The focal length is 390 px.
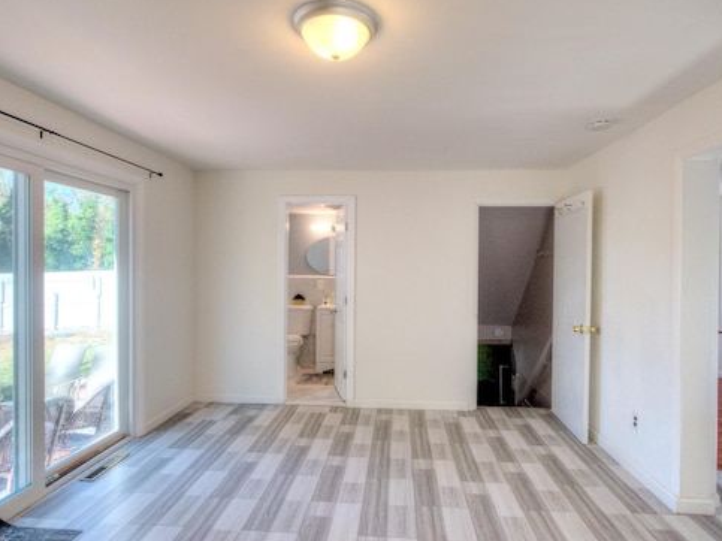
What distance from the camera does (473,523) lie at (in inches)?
85.1

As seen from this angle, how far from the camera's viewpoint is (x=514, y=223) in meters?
4.53

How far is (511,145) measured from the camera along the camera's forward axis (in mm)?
3023

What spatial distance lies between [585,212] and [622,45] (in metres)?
1.73

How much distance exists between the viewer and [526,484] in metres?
2.56

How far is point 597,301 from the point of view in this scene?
319 cm

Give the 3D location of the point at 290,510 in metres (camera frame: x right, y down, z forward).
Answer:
(-0.40, 1.35, 2.26)

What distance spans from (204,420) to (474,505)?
240 centimetres

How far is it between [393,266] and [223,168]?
6.39ft

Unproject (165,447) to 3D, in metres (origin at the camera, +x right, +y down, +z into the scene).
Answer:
(-1.49, 1.34, 3.01)

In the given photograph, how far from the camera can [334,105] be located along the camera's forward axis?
226 centimetres

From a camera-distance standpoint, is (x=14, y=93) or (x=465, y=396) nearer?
(x=14, y=93)

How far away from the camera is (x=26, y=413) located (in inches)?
87.8

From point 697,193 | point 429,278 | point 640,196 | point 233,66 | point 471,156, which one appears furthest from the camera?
point 429,278

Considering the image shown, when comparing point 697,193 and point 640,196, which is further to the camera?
point 640,196

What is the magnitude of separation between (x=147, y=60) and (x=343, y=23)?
979 millimetres

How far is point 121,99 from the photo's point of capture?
2.20 meters

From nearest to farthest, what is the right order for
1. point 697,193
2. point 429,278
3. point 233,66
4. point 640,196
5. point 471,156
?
1. point 233,66
2. point 697,193
3. point 640,196
4. point 471,156
5. point 429,278

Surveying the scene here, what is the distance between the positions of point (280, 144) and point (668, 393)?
3.06 meters

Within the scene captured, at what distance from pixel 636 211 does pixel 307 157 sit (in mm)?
2526

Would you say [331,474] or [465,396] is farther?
[465,396]

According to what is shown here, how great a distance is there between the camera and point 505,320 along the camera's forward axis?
5745mm

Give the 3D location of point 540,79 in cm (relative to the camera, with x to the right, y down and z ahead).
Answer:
(88, -94, 192)
